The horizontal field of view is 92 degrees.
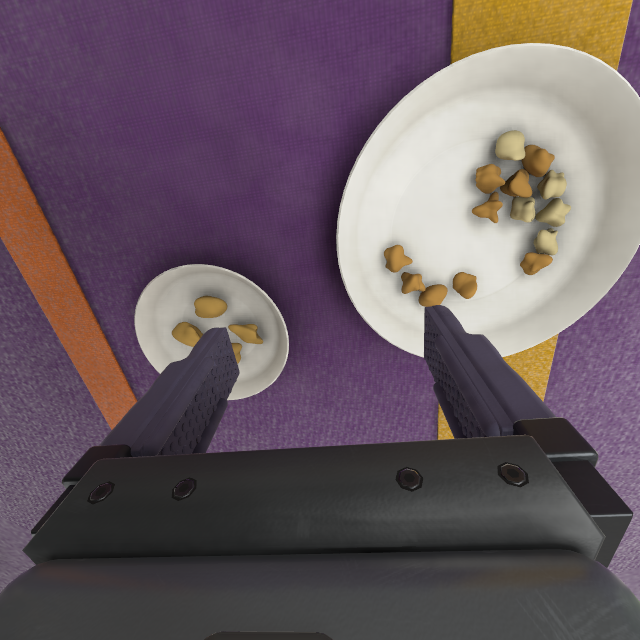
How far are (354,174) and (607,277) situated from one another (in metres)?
0.250

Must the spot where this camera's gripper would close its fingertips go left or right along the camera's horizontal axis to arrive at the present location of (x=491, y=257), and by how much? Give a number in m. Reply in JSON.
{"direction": "right", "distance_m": 0.171}

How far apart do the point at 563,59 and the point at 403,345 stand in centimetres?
24.8

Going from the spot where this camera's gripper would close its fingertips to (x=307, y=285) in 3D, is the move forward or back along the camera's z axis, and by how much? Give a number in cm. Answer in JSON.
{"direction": "forward", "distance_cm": 18.9}

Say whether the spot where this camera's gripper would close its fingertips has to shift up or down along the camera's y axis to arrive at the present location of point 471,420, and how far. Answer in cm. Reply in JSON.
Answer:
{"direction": "down", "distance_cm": 2.0}

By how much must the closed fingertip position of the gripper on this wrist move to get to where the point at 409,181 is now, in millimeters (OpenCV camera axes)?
(80, -139, 132)

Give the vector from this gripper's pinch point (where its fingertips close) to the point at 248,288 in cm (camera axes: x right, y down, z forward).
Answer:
(-8.0, -4.5, 17.9)

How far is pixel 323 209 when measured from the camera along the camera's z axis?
1.004 ft

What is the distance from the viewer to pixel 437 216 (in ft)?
0.975

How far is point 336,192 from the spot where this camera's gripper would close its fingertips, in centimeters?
19.9

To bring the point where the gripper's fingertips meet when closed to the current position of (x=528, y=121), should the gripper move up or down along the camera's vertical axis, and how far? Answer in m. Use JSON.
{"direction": "up", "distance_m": 0.176}

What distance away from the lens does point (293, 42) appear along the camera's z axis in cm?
25.1

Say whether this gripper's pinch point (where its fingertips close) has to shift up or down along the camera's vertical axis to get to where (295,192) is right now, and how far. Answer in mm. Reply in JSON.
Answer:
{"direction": "up", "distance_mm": 135}

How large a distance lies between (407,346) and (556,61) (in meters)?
0.246

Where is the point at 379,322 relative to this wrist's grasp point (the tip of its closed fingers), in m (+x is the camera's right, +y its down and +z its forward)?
(0.058, -0.008, 0.162)

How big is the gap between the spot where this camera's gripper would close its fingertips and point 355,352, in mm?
229

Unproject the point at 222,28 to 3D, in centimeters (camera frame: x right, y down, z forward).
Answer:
(-7.9, -23.6, 24.9)

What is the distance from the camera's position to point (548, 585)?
3.9 cm

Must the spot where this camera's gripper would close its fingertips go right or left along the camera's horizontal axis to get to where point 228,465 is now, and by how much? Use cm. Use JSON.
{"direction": "left", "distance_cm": 2.2}

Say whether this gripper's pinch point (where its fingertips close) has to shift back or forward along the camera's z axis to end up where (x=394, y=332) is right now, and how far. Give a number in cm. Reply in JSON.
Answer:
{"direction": "forward", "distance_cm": 16.8}
